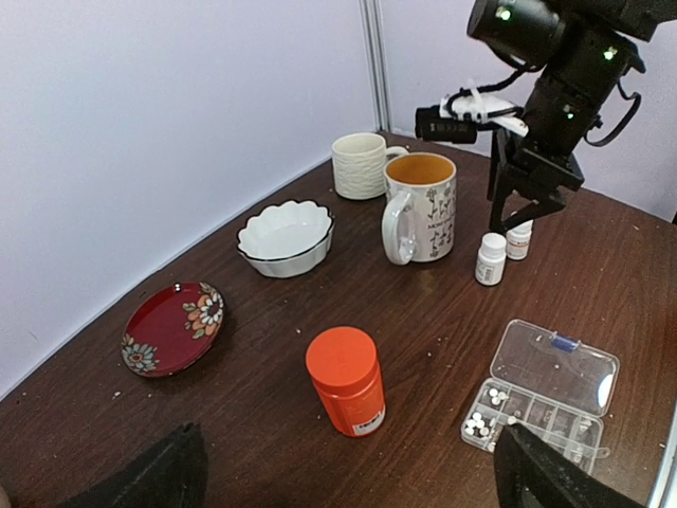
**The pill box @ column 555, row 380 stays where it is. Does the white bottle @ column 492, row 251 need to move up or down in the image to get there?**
Down.

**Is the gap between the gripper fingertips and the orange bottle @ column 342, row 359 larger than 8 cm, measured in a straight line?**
Yes.

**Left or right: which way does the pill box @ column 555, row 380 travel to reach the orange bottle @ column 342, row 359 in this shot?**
Left.

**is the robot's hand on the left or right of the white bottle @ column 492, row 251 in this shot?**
Left.

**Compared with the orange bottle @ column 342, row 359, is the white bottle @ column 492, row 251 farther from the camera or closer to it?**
Farther.

